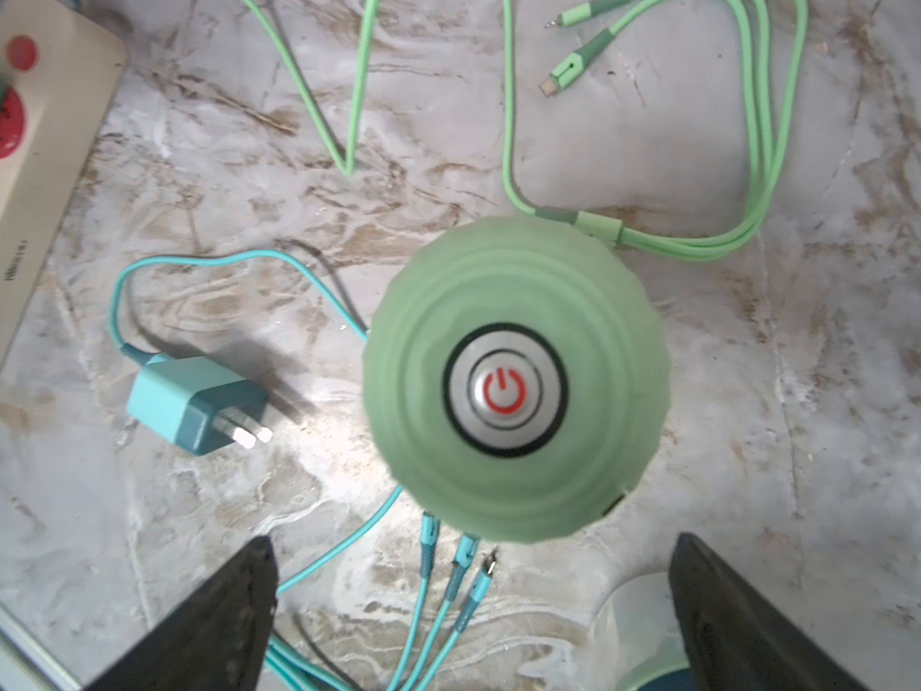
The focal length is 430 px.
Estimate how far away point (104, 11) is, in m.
0.241
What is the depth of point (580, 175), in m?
0.203
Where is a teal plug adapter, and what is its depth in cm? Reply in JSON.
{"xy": [194, 400], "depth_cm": 19.3}
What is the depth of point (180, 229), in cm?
23.7
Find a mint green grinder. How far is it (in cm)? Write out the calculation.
Pixel: (519, 358)
Opposite edges: (364, 374), (667, 384)
Size in pixels = sqrt((667 - 364)**2 + (384 - 374)**2) = 303 px
Physical size ~ 7.2 cm
Depth = focal length * physical size / size in pixels = 430 * 7.2 / 303 = 10.2 cm
